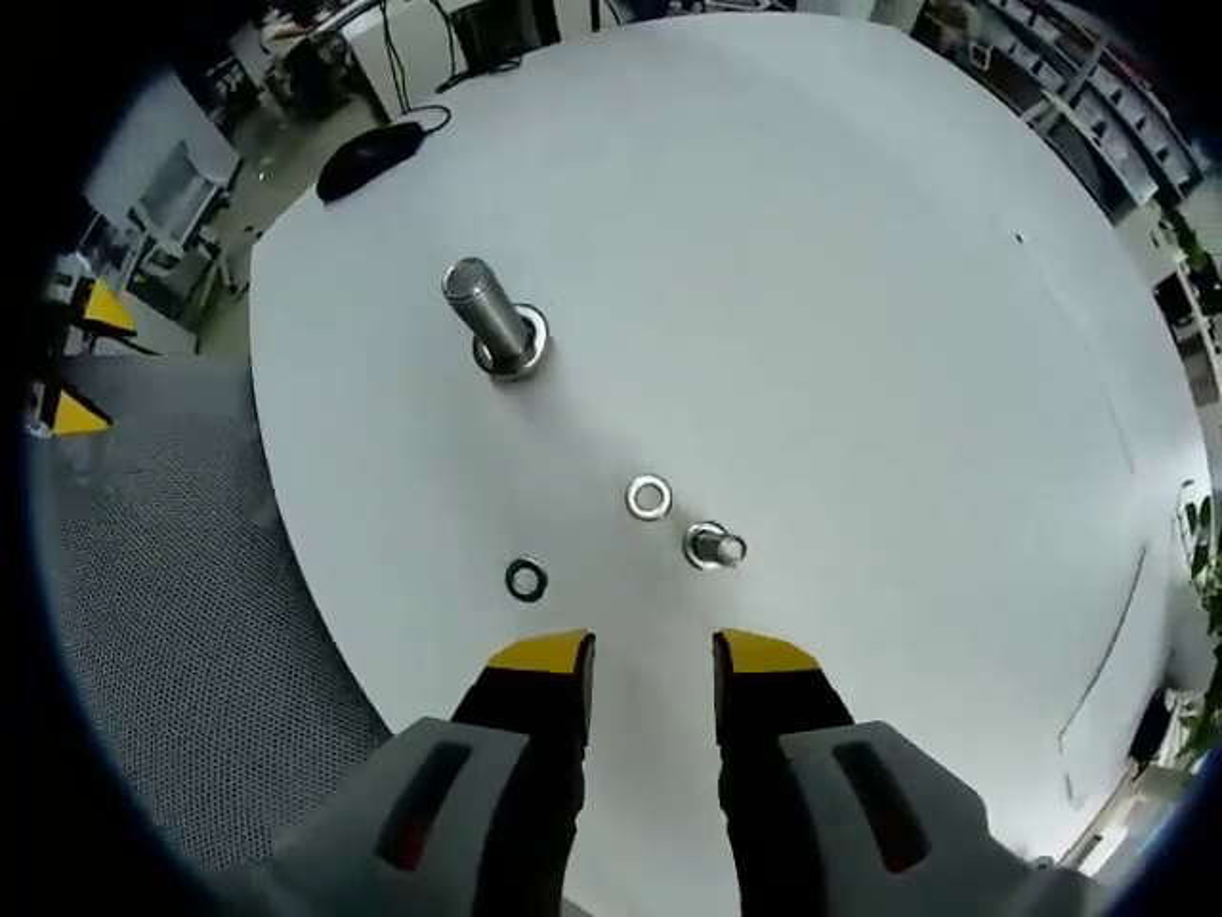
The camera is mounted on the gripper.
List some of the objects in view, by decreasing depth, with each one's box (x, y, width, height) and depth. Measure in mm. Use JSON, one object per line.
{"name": "silver metal washer", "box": [624, 474, 48, 48], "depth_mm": 170}
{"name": "silver metal washer", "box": [474, 304, 76, 78], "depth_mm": 170}
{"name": "large silver bolt", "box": [684, 522, 63, 47], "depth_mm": 159}
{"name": "large silver bolt", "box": [441, 258, 107, 122], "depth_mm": 156}

